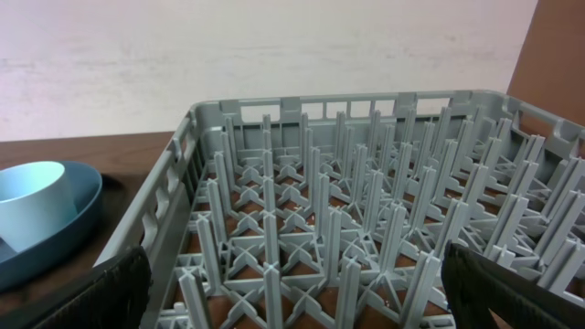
The camera is staying still. Which way should the light blue cup located at x=37, y=205 move so it's centred from side to side in the photo? right
Right or left — which way should the gripper go to line up with the blue plate located at x=23, y=264? left
Say whether the blue plate located at x=23, y=264 appears up or down from the light blue cup located at x=37, y=205 in the image. down
